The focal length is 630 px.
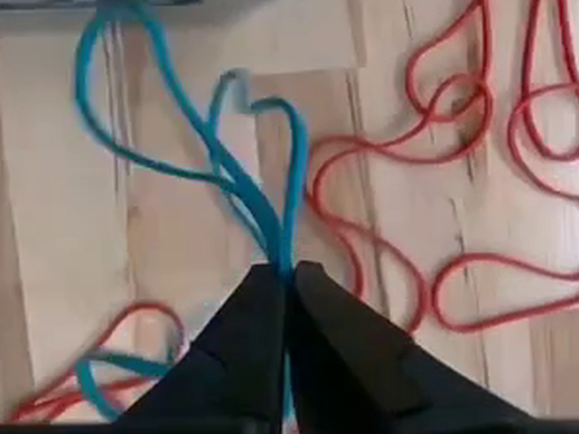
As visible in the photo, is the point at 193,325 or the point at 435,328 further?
the point at 435,328

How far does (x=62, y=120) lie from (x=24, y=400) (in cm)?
9.9

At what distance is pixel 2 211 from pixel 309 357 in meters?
0.161

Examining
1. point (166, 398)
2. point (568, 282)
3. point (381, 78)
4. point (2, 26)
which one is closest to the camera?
point (166, 398)

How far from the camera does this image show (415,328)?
241mm

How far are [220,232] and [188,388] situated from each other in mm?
163

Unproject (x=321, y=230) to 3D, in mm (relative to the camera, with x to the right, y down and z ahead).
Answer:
(11, 5, 232)

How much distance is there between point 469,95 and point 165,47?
114 mm

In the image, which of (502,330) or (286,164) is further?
(502,330)

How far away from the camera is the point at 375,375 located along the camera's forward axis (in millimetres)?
68

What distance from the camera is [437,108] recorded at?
0.238 m

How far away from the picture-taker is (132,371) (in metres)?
0.221

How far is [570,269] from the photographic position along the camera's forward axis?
25.5cm

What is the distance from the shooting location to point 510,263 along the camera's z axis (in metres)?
0.249

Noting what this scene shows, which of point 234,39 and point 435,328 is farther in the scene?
point 435,328

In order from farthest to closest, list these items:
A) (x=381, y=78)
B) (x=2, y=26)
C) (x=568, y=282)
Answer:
(x=568, y=282), (x=381, y=78), (x=2, y=26)

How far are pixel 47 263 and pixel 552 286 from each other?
0.625ft

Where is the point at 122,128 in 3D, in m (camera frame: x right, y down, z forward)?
(-0.058, -0.031, 0.213)

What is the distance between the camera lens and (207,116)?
219 millimetres

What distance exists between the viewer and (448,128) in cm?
23.9

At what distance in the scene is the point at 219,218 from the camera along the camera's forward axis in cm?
22.3

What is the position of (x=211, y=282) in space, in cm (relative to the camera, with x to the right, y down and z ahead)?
(-2.8, 2.3, 22.5)

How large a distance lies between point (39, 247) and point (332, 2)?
136mm
